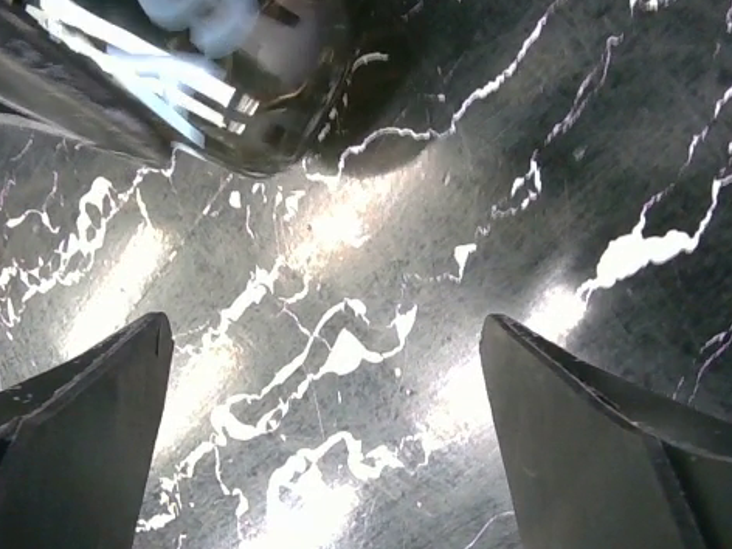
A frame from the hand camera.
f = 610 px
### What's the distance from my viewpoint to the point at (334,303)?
23.8 centimeters

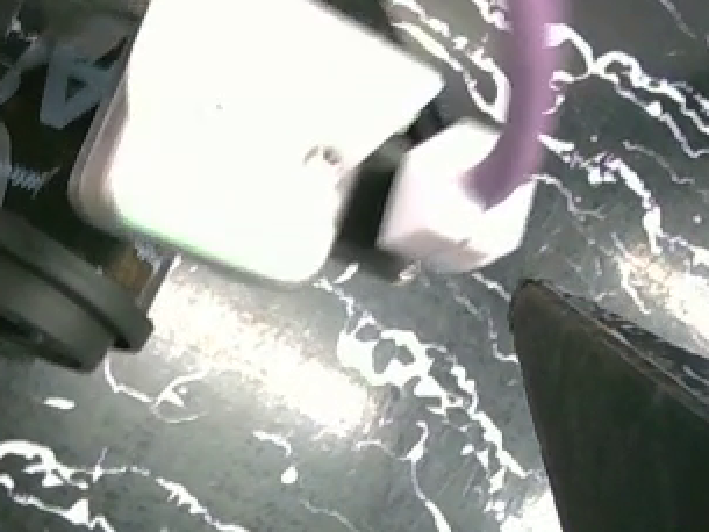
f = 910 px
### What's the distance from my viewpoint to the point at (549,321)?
13.9 centimeters

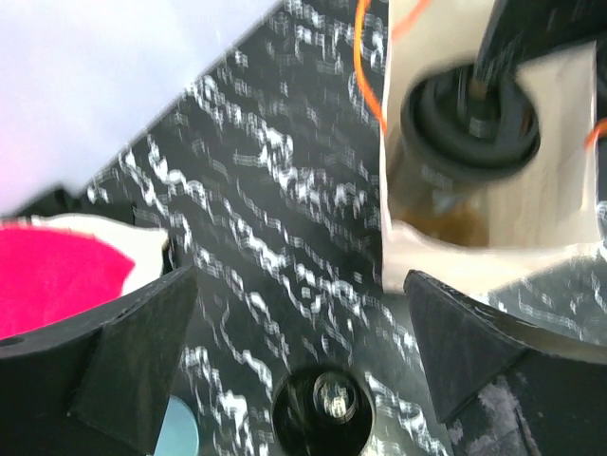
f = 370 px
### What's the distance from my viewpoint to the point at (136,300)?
10.3 centimeters

